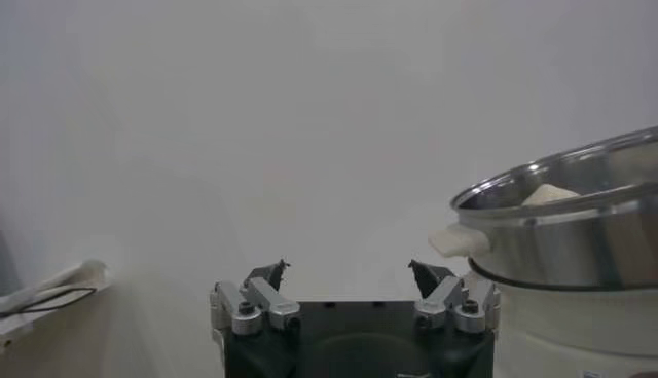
[request] Given the spot at pixel [624, 136] and the spot at pixel [564, 142], return the one farther from the camera.
[reply] The spot at pixel [564, 142] is farther.
